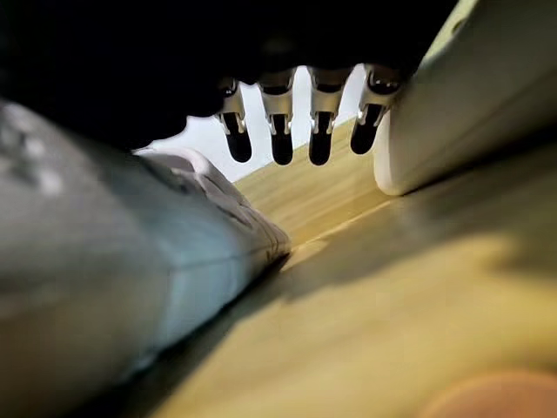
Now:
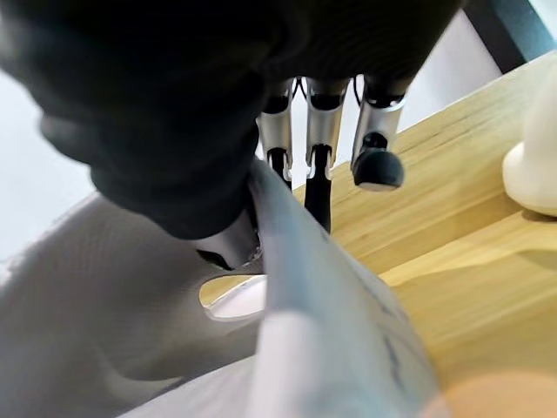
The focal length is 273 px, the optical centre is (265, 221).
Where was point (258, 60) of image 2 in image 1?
on the gripper
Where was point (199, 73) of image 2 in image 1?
on the gripper
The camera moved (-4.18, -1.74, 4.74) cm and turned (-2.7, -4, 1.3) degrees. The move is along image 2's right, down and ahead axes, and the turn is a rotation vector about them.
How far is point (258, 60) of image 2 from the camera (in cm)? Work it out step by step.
Match in image 1: it moves with the camera, so can't triangulate
Depth ~ 5.5 cm
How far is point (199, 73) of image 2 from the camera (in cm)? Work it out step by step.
Match in image 1: it moves with the camera, so can't triangulate
Depth ~ 4.5 cm
